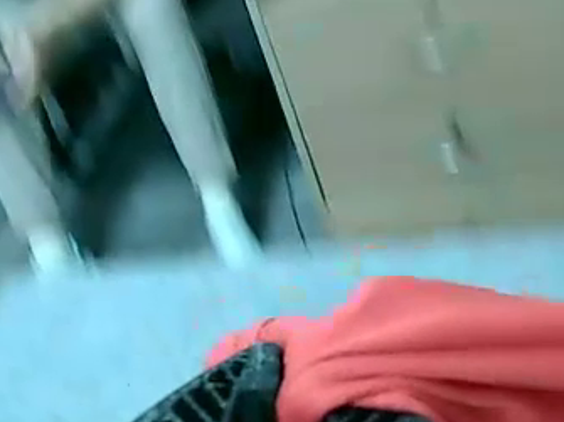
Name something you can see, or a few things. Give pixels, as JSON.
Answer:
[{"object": "red shirt", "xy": [553, 384]}]

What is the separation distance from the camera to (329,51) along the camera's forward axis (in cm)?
119.8

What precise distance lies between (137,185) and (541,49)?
112.8 centimetres

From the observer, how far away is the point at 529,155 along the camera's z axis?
123.1 cm

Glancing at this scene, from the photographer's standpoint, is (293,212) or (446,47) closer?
(446,47)

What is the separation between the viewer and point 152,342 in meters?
0.592

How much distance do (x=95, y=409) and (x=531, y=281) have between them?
322 mm

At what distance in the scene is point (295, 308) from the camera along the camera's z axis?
0.564 m

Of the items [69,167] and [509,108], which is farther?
[69,167]

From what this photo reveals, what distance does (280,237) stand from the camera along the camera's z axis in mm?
1598

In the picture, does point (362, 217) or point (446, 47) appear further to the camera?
point (362, 217)

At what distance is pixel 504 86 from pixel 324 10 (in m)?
0.297

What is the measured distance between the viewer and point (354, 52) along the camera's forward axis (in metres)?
1.190

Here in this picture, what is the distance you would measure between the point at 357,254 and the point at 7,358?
0.302 meters

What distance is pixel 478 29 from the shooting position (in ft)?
3.649

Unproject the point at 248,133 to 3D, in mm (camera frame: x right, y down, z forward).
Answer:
(-84, -194, 1936)

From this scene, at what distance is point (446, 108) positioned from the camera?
1214 mm

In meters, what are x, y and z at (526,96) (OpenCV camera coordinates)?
(0.373, -0.175, 1.164)
